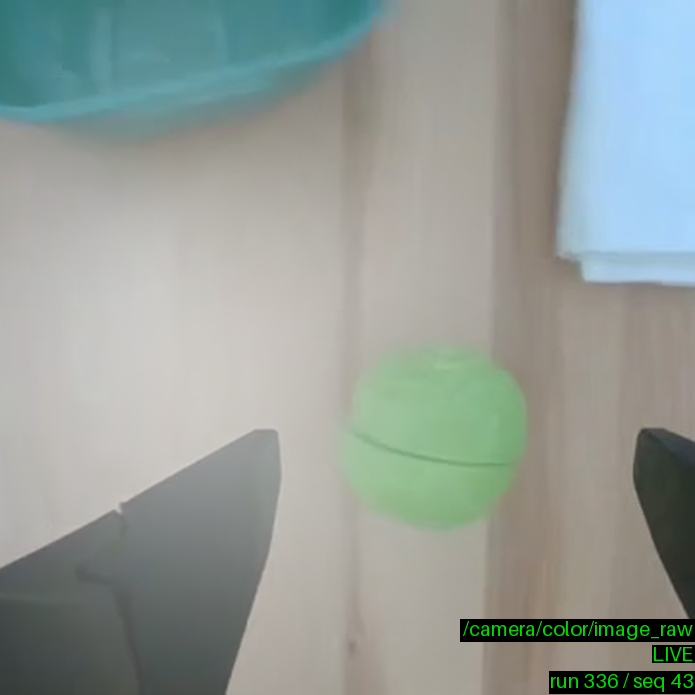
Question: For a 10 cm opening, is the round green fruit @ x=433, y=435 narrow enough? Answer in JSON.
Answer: {"value": true}

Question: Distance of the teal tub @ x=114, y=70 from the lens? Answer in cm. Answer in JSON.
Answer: {"value_cm": 16.4}

